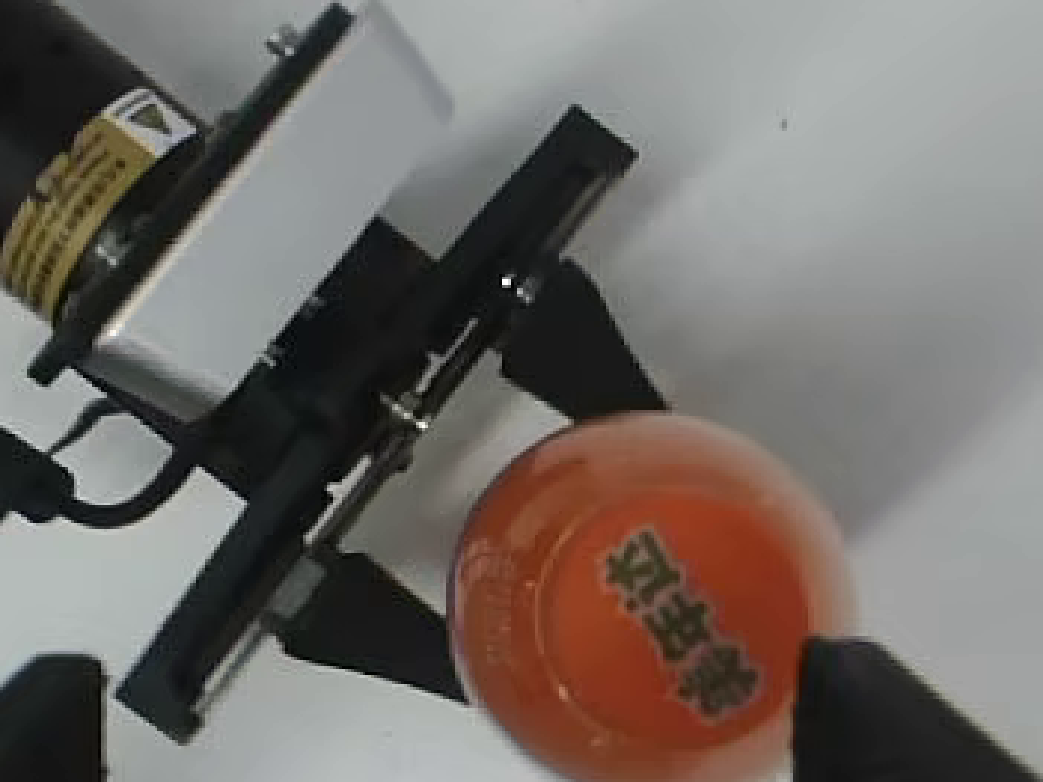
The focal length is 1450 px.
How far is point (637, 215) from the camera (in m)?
0.404
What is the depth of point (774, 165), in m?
0.402
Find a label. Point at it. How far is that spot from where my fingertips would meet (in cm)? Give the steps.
Where the fingertips would meet: pixel (457, 764), depth ≈ 12.1 cm
Label: pixel (84, 182), depth ≈ 28.6 cm
Ahead = object depth − fingertip depth = 28.6 − 12.1 = 16.5 cm
Right of the fingertips ≈ -7.5 cm
Down from the fingertips ≈ -7.9 cm
Total distance = √(ahead² + right² + down²) = √(16.5² + (-7.5)² + (-7.9)²) = 19.8 cm
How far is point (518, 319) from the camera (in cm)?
30.1
